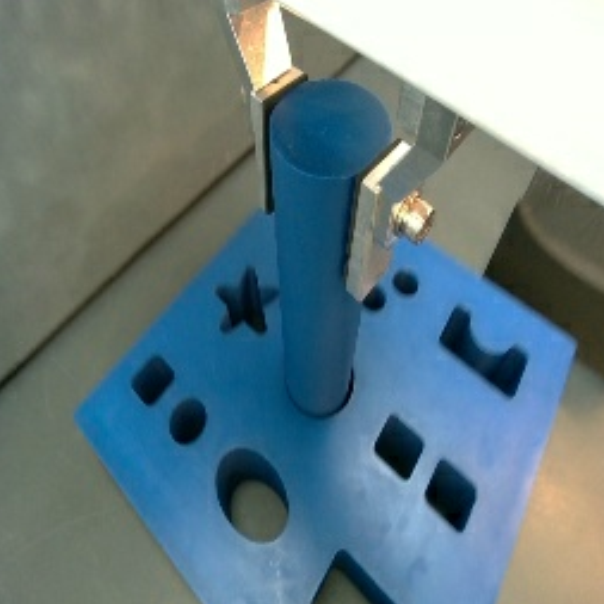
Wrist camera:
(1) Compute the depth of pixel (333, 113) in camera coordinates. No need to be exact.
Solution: ~5 inches
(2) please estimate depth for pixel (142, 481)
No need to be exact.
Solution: ~8 inches
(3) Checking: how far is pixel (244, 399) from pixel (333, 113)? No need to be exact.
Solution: ~6 inches
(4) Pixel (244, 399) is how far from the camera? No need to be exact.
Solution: ~9 inches
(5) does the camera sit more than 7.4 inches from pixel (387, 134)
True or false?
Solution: false
